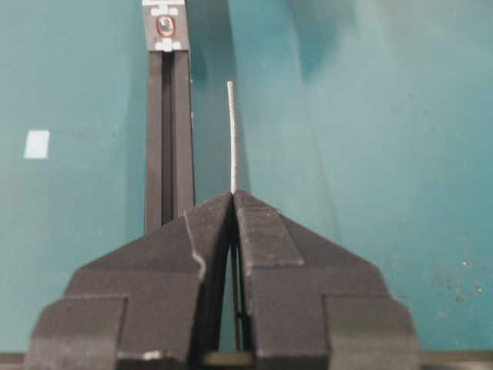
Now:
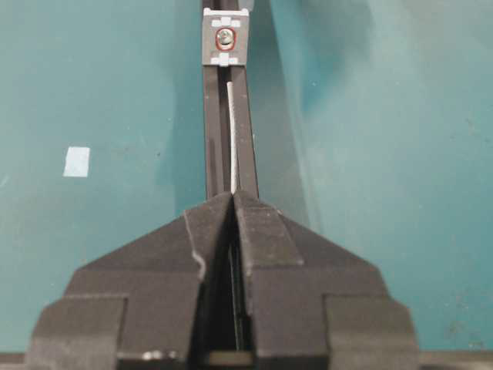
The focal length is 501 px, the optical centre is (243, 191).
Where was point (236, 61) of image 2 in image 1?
[179, 46]
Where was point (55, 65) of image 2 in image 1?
[17, 53]
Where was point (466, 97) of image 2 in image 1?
[407, 72]
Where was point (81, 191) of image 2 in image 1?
[40, 171]
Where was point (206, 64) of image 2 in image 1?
[151, 50]
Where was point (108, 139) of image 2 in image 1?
[66, 123]
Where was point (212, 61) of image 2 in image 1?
[156, 47]
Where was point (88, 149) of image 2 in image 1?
[47, 132]
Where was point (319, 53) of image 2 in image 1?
[268, 34]
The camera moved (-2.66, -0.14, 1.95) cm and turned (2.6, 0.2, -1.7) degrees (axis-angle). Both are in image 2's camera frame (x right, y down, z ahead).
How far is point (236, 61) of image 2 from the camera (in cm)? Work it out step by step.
Match in image 1: (179, 46)
Lens distortion: small
Corrected for the turn = (179, 46) rotated by (-2.6, -0.2, 1.7) degrees = (182, 68)
Disparity in x = 182 − 236 = -54 px
Pixels from centre = 182 − 243 = -61 px
Depth = (focal length × move right − pixels from centre × move ahead) ÷ disparity = (501 × (-2.66) − (-61) × 1.95) ÷ (-54) = (-1332.66 − (-118.95)) ÷ (-54) = -1213.71 ÷ (-54) = 22.5 cm
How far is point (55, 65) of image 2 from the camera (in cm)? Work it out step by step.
Match in image 1: (17, 53)
Lens distortion: small
Corrected for the turn = (17, 53) rotated by (-2.6, -0.2, 1.7) degrees = (21, 70)
Disparity in x = 21 − 55 = -34 px
Pixels from centre = 21 − 243 = -222 px
Depth = (focal length × move right − pixels from centre × move ahead) ÷ disparity = (501 × (-2.66) − (-222) × 1.95) ÷ (-34) = (-1332.66 − (-432.9)) ÷ (-34) = -899.76 ÷ (-34) = 26.5 cm
